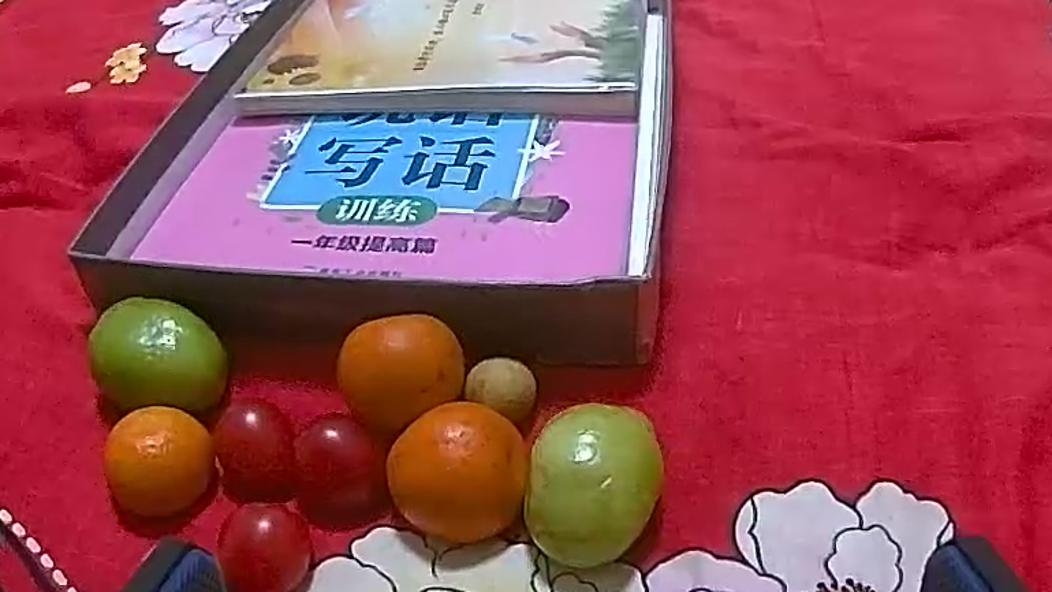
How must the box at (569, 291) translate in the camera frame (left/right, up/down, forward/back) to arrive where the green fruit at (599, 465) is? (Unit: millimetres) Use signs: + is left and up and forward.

(-9, -47, -39)

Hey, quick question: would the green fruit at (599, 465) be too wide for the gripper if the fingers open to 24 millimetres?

Yes

